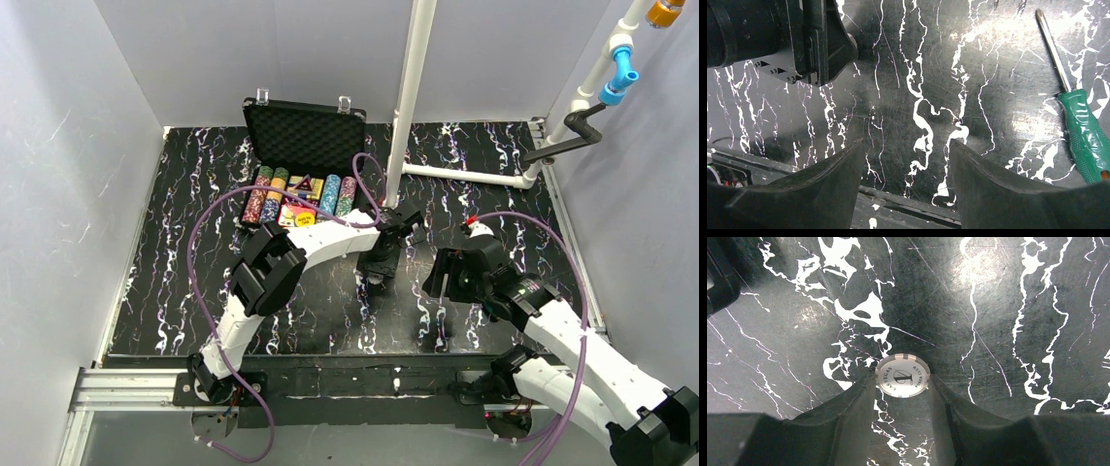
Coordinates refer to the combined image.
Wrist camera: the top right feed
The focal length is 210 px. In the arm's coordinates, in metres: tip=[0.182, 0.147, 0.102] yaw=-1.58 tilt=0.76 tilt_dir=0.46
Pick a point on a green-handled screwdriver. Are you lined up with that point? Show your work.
Green-handled screwdriver: at (1085, 131)
Going straight down, the gripper lands at: (938, 117)
Gap right in the picture ≈ 0.128 m
Gap up in the picture ≈ 0.003 m
Picture right, in the arm's axes = (cos(yaw), sin(yaw)) = (cos(-1.58), sin(-1.58)) = (-0.009, -1.000)
Picture up, in the arm's axes = (-sin(yaw), cos(yaw)) = (1.000, -0.009)
Move = gap right × picture right + gap up × picture up = 0.128 × (-0.009, -1.000) + 0.003 × (1.000, -0.009) = (0.002, -0.128) m
Goal = tip + move = (0.182, 0.147) + (0.002, -0.128) = (0.184, 0.019) m
Length of the move = √(0.002² + (-0.128)²) = 0.128 m
Lined up (within 0.02 m)? 0.128 ≥ 0.02, so no
